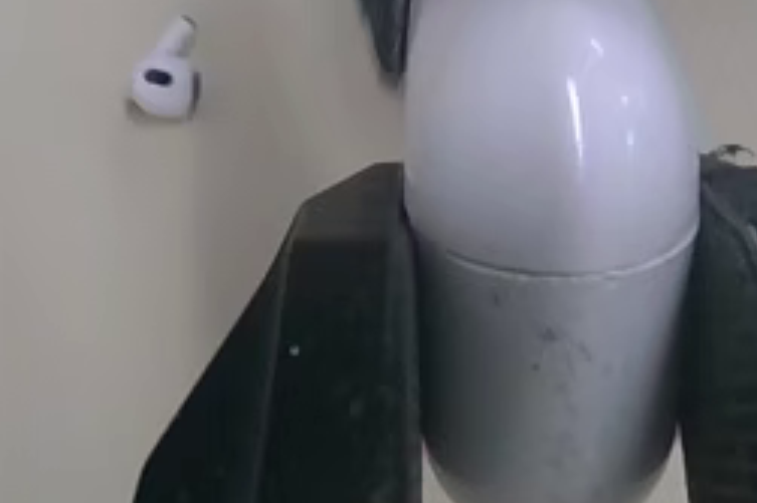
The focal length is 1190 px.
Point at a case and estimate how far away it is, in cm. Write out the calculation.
Position in the image: (544, 161)
Edges: (412, 225), (698, 218)
Size in pixels = √((698 - 412)² + (225 - 218)²) = 286 px
Real size ≈ 1.9 cm
Depth = focal length · real size / size in pixels = 1190 · 1.9 / 286 = 7.9 cm
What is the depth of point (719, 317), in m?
0.075
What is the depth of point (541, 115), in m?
0.076
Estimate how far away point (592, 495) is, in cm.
8.1
